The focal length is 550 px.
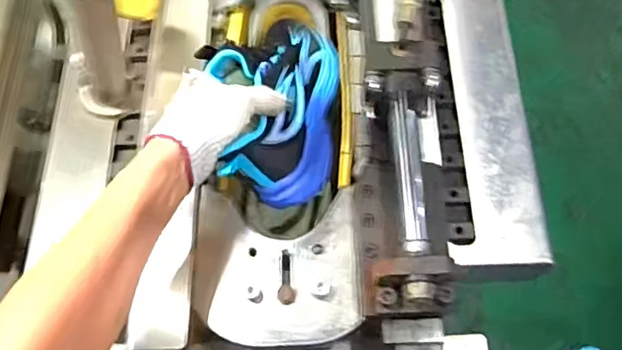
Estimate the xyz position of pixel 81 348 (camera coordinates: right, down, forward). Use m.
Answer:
(-0.153, 0.115, 0.364)

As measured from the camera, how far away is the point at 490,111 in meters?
0.617

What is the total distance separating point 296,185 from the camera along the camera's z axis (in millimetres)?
548

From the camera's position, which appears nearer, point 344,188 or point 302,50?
point 344,188

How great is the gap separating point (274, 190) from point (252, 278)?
0.288ft

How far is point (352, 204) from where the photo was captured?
21.62 inches

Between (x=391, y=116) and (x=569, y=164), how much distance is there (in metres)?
1.375

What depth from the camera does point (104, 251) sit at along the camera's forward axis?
39.1cm

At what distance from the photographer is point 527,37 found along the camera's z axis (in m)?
2.031

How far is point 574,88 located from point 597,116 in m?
0.129

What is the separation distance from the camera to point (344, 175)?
1.909 feet

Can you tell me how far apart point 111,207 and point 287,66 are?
0.263 metres

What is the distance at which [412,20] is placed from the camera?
1.662ft

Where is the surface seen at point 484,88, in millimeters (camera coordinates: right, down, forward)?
(201, -101, 629)

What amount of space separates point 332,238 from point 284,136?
0.112 m

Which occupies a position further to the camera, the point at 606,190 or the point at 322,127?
the point at 606,190

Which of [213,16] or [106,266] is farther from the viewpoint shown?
[213,16]

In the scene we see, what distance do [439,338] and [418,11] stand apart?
302 millimetres

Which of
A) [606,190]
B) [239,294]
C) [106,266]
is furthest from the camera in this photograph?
[606,190]

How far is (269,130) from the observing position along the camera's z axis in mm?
529

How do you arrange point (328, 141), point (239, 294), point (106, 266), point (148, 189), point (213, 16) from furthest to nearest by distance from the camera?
point (213, 16) → point (328, 141) → point (239, 294) → point (148, 189) → point (106, 266)

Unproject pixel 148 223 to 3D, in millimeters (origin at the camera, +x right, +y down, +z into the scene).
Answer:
(-126, 38, 425)

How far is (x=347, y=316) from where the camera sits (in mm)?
509
